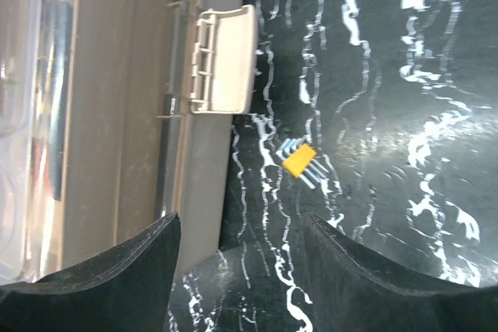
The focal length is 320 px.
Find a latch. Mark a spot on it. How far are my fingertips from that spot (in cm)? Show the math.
Where the fingertips would meet: at (227, 215), depth ≈ 14.9 cm
Latch: at (223, 62), depth ≈ 27.5 cm
Forward = object depth - fingertip depth = 27.5 - 14.9 = 12.6 cm
Right of the fingertips ≈ -1.1 cm
Down from the fingertips ≈ -11.8 cm
Distance = √(forward² + right² + down²) = √(12.6² + (-1.1)² + (-11.8)²) = 17.3 cm
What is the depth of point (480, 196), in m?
0.27
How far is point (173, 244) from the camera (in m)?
0.13
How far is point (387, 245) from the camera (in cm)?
29.9
